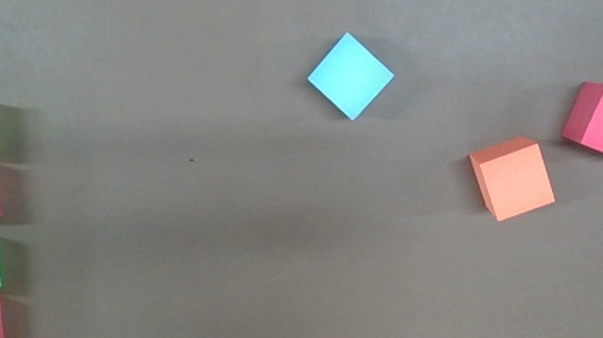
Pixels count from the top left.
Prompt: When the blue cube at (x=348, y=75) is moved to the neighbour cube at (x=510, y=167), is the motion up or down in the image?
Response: down

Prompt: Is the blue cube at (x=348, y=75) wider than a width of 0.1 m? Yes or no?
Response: no

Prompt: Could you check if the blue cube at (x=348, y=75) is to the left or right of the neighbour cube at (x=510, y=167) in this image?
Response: left

